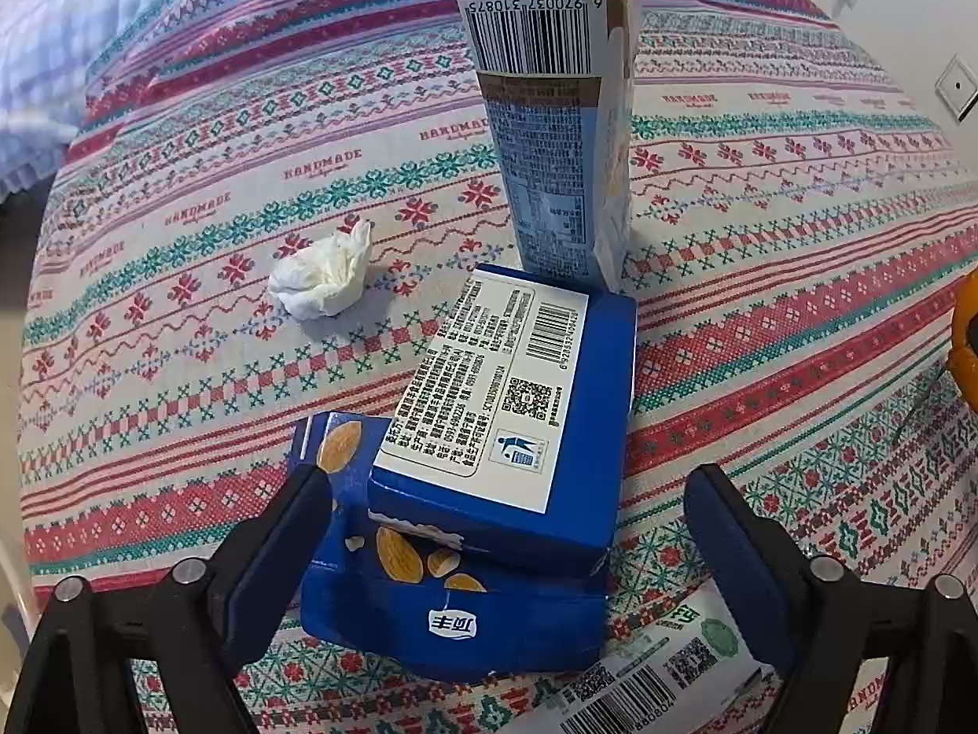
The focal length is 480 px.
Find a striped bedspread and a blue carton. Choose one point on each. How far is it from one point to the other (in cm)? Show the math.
Striped bedspread: pixel (296, 92), depth ≈ 23.1 cm
Blue carton: pixel (506, 440), depth ≈ 11.3 cm
Difference in the image plane ≈ 20.5 cm
Depth difference = 23.1 − 11.3 = 11.8 cm
Total distance = √(difference in the image plane² + depth difference²) = √(20.5² + 11.8²) = 23.7 cm
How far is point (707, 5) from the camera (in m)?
0.299
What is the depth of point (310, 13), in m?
0.235
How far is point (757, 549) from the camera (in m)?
0.075
